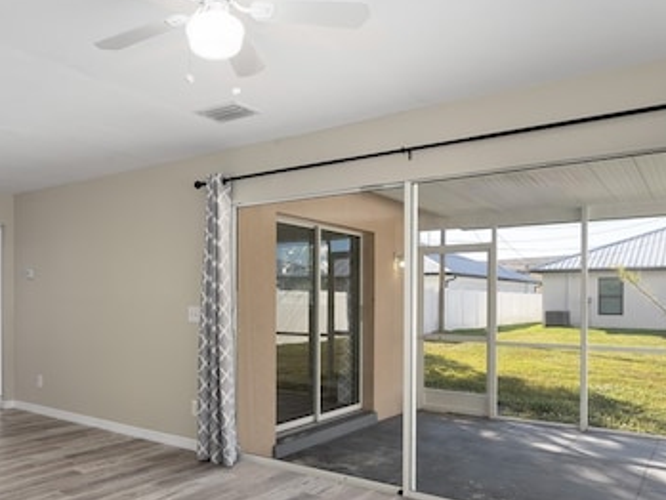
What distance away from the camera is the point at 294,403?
5.34 metres

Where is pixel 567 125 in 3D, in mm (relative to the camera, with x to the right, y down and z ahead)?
(1251, -657, 3310)

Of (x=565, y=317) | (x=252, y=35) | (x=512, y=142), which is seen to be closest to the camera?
(x=252, y=35)

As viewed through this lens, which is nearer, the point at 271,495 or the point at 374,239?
the point at 271,495

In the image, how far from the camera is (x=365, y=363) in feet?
19.6

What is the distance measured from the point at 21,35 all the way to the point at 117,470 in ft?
9.75

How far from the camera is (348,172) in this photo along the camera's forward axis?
4.07 m

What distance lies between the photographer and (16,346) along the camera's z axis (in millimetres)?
6265

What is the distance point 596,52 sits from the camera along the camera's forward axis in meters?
3.03

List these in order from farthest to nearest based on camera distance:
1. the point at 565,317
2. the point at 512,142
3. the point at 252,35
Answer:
the point at 565,317 → the point at 512,142 → the point at 252,35

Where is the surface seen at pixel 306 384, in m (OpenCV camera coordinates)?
(-0.27, 1.32, 5.50)

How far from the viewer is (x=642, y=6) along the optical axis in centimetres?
259

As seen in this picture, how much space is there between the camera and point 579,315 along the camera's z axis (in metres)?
5.60

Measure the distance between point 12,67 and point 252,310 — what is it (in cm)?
244

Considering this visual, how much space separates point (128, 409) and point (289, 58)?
367 centimetres

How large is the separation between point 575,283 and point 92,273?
4641 millimetres

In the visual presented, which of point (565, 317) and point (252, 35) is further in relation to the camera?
point (565, 317)

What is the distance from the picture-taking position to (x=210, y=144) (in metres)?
4.54

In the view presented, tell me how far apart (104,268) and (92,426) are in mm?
1570

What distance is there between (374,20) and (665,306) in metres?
3.20

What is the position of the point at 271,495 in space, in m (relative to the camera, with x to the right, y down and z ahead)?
(-0.40, 1.61, 3.61)

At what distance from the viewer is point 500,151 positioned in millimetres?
3502

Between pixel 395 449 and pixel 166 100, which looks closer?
pixel 166 100
